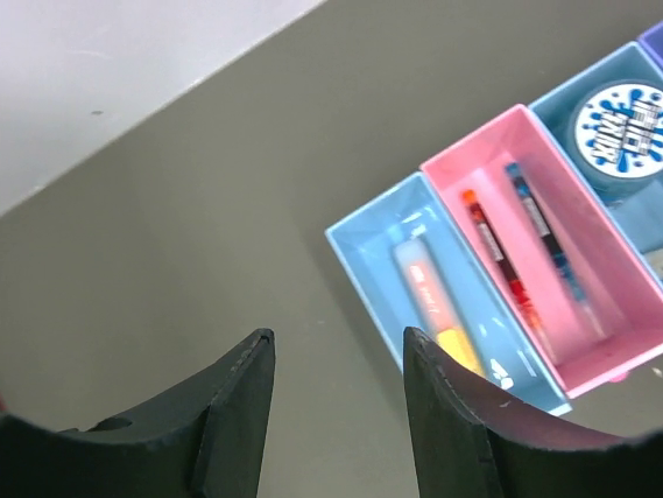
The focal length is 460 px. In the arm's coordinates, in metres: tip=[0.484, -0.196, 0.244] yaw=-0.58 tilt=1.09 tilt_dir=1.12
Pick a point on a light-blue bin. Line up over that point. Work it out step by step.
Light-blue bin: pixel (366, 251)
Going straight down, the gripper lands at: (408, 359)
Offset right in the image: about -0.030 m
Offset up in the image: about 0.086 m
Image right, in the arm's axes = (cos(yaw), sin(yaw)) = (cos(-0.58), sin(-0.58)) = (0.836, -0.548)
Image up, in the arm's axes = (-sin(yaw), cos(yaw)) = (0.548, 0.836)
Move = offset right * image right + offset up * image up = -0.030 * (0.836, -0.548) + 0.086 * (0.548, 0.836) = (0.022, 0.088) m
Target = tip + move = (0.484, -0.196) + (0.022, 0.088) = (0.506, -0.108) m
Distance to move = sqrt(0.022^2 + 0.088^2) = 0.091 m
Lined up to begin with (within 0.02 m)? 0.091 >= 0.02, so no
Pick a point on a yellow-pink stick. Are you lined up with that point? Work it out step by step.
Yellow-pink stick: pixel (431, 302)
Going straight down, the gripper lands at: (408, 359)
Offset right in the image: about 0.020 m
Offset up in the image: about 0.041 m
Image right, in the arm's axes = (cos(yaw), sin(yaw)) = (cos(-0.58), sin(-0.58)) = (0.836, -0.548)
Image up, in the arm's axes = (-sin(yaw), cos(yaw)) = (0.548, 0.836)
Move = offset right * image right + offset up * image up = 0.020 * (0.836, -0.548) + 0.041 * (0.548, 0.836) = (0.039, 0.023) m
Target = tip + move = (0.484, -0.196) + (0.039, 0.023) = (0.523, -0.173) m
Distance to move = sqrt(0.039^2 + 0.023^2) = 0.045 m
Lined up (within 0.02 m)? 0.045 >= 0.02, so no
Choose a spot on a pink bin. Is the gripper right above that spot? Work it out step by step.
Pink bin: pixel (642, 327)
Going straight down, the gripper lands at: (408, 359)
Offset right in the image: about 0.155 m
Offset up in the image: about 0.018 m
Image right, in the arm's axes = (cos(yaw), sin(yaw)) = (cos(-0.58), sin(-0.58)) = (0.836, -0.548)
Image up, in the arm's axes = (-sin(yaw), cos(yaw)) = (0.548, 0.836)
Move = offset right * image right + offset up * image up = 0.155 * (0.836, -0.548) + 0.018 * (0.548, 0.836) = (0.139, -0.070) m
Target = tip + move = (0.484, -0.196) + (0.139, -0.070) = (0.623, -0.266) m
Distance to move = sqrt(0.139^2 + (-0.070)^2) = 0.156 m
Lined up (within 0.02 m)? 0.156 >= 0.02, so no
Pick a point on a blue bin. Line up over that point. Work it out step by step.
Blue bin: pixel (549, 99)
Going straight down, the gripper lands at: (408, 359)
Offset right in the image: about 0.102 m
Offset up in the image: about 0.156 m
Image right, in the arm's axes = (cos(yaw), sin(yaw)) = (cos(-0.58), sin(-0.58)) = (0.836, -0.548)
Image up, in the arm's axes = (-sin(yaw), cos(yaw)) = (0.548, 0.836)
Move = offset right * image right + offset up * image up = 0.102 * (0.836, -0.548) + 0.156 * (0.548, 0.836) = (0.171, 0.075) m
Target = tip + move = (0.484, -0.196) + (0.171, 0.075) = (0.655, -0.121) m
Distance to move = sqrt(0.171^2 + 0.075^2) = 0.187 m
Lined up to begin with (within 0.02 m)? 0.187 >= 0.02, so no
